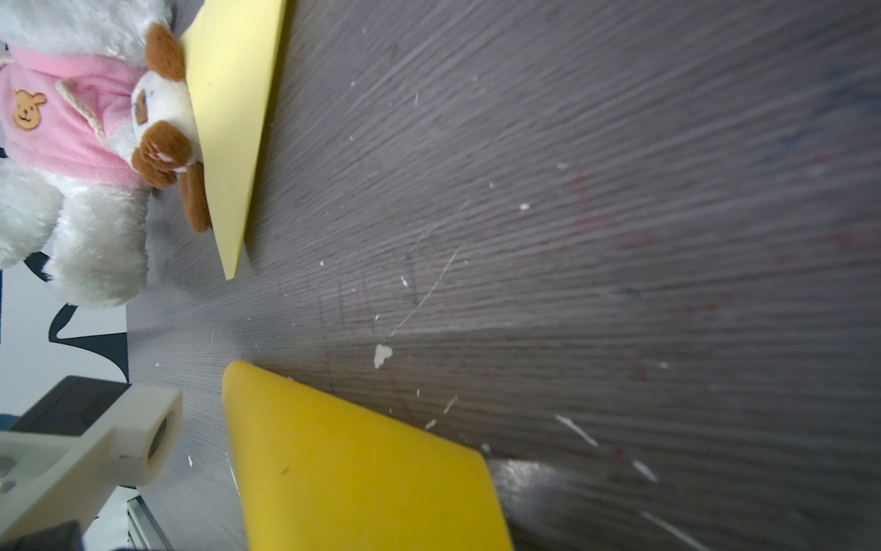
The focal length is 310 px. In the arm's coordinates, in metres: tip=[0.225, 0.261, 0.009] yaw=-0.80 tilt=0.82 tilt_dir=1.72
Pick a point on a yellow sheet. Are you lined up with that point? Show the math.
Yellow sheet: pixel (231, 39)
Going straight down, the gripper lands at: (434, 448)
Gap right in the image ≈ -0.125 m
Gap up in the image ≈ 0.166 m
Image right, in the arm's axes = (cos(yaw), sin(yaw)) = (cos(-0.80), sin(-0.80)) = (0.697, -0.717)
Image up, in the arm's axes = (-sin(yaw), cos(yaw)) = (0.717, 0.697)
Move = gap right × image right + gap up × image up = -0.125 × (0.697, -0.717) + 0.166 × (0.717, 0.697) = (0.032, 0.205) m
New position = tip + move = (0.225, 0.261) + (0.032, 0.205) = (0.257, 0.466) m
Length of the move = √(0.032² + 0.205²) = 0.207 m
Lined up (within 0.02 m)? 0.207 ≥ 0.02, so no
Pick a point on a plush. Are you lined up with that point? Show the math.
Plush: pixel (96, 109)
Going straight down, the gripper lands at: (434, 448)
Gap right in the image ≈ -0.340 m
Gap up in the image ≈ 0.184 m
Image right, in the arm's axes = (cos(yaw), sin(yaw)) = (cos(-0.80), sin(-0.80)) = (0.697, -0.717)
Image up, in the arm's axes = (-sin(yaw), cos(yaw)) = (0.717, 0.697)
Move = gap right × image right + gap up × image up = -0.340 × (0.697, -0.717) + 0.184 × (0.717, 0.697) = (-0.105, 0.372) m
New position = tip + move = (0.225, 0.261) + (-0.105, 0.372) = (0.120, 0.633) m
Length of the move = √((-0.105)² + 0.372²) = 0.387 m
Lined up (within 0.02 m)? 0.387 ≥ 0.02, so no
